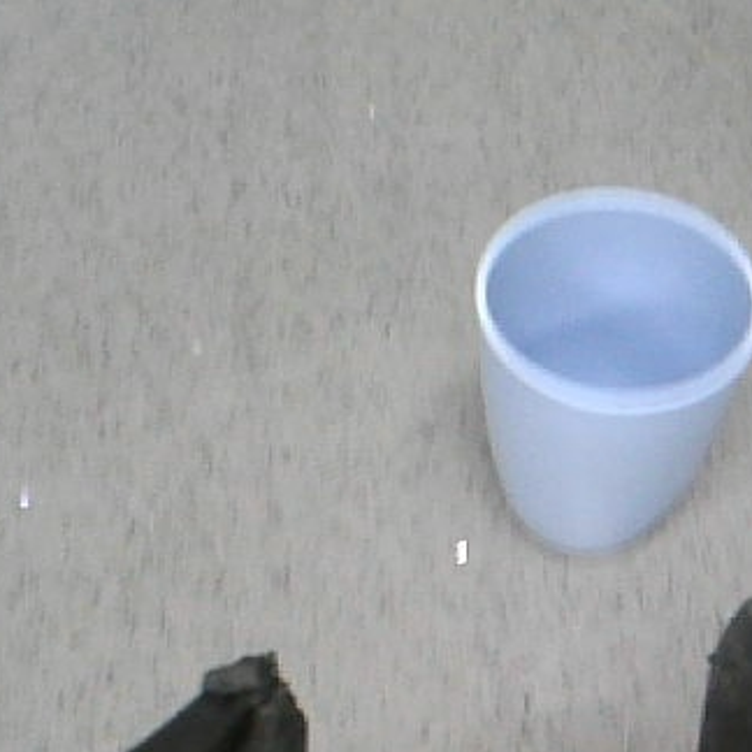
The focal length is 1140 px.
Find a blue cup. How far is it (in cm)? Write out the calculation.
Pixel: (620, 298)
Edges: (612, 190), (634, 539)
Apparent size = √((634 - 612)² + (539 - 190)²) = 350 px
Real size ≈ 11.0 cm
Depth = focal length × real size / apparent size = 1140 × 11.0 / 350 = 35.8 cm
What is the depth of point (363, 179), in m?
0.479
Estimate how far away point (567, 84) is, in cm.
51.9
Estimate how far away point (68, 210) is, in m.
0.462
